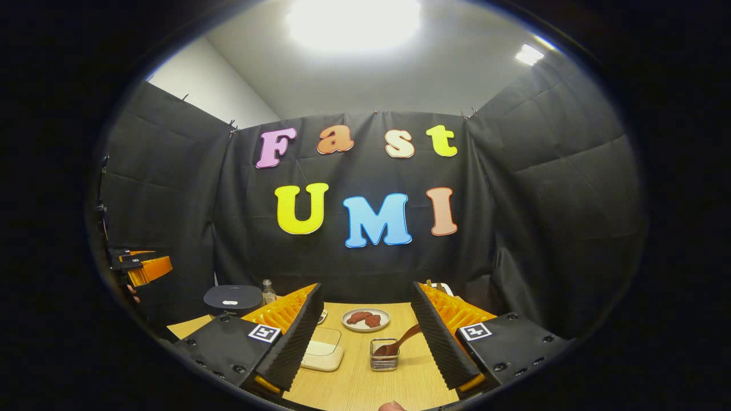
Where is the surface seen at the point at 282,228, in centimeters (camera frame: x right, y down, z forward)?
(-49.2, 12.8, 97.4)

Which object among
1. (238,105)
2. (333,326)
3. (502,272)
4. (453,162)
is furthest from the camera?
(238,105)

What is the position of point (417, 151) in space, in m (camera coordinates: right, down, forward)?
(0.314, -0.417, 1.105)

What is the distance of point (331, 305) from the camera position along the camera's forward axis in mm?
818

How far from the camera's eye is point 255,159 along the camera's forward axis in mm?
1026

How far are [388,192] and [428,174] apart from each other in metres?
0.280

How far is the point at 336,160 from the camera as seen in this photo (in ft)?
3.592

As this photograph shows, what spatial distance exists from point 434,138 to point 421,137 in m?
0.090

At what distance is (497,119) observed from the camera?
2.697 feet

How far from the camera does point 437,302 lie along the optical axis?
0.334ft

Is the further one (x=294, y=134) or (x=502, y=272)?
(x=294, y=134)

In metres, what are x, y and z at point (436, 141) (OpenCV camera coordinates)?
(0.458, -0.514, 1.116)

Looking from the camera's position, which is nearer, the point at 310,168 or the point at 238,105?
the point at 310,168

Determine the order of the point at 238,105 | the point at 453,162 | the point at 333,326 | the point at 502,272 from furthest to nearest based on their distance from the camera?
the point at 238,105 > the point at 453,162 > the point at 502,272 > the point at 333,326

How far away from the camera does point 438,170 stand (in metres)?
1.071

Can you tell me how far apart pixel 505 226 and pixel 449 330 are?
1.091 metres

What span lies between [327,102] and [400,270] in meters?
2.720

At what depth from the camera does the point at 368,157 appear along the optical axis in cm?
109.7

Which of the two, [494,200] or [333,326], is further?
[494,200]

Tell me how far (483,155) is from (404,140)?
0.551m

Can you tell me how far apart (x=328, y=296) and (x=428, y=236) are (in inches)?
27.81

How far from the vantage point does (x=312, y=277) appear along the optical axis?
964 millimetres

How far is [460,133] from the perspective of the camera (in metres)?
1.120
